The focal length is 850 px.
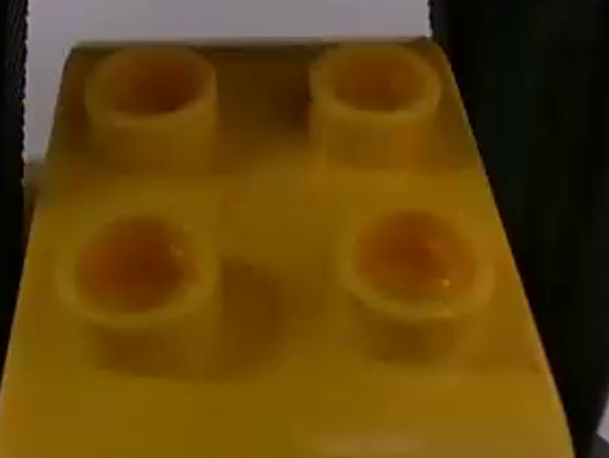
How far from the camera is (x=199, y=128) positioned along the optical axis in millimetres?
67

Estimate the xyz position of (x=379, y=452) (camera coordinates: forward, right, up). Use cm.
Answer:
(5.3, 0.4, -1.3)

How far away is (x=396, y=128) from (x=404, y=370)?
0.80 inches

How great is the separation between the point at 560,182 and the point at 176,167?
0.095 ft

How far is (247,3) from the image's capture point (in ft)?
0.57

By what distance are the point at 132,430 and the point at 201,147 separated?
24 millimetres

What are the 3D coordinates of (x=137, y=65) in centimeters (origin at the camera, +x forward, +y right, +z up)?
(7.1, -1.4, 1.4)

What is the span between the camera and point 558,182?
0.06 m

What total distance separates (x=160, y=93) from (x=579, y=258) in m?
0.04

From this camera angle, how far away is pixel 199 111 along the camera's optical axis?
66 mm

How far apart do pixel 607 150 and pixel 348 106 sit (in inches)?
0.82

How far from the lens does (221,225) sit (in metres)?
0.06

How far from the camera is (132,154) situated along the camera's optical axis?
0.216 feet

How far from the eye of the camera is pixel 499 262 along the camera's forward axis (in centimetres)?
6.5

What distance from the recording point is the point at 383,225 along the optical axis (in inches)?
2.42

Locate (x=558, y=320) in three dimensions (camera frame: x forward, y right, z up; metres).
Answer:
(0.068, 0.020, -0.007)

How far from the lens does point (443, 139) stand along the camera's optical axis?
7.1cm
